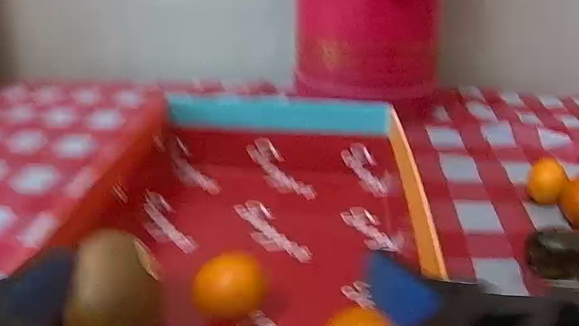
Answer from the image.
Tap the kiwi at (114, 301) on its side farthest from the orange at (230, 284). Does it scoot right or left as the camera sees it?
Answer:
right
Spin the picture a full turn in its own plane. Which side of the orange at (230, 284) is the kiwi at (114, 301) on then, left or right?
Answer:
left
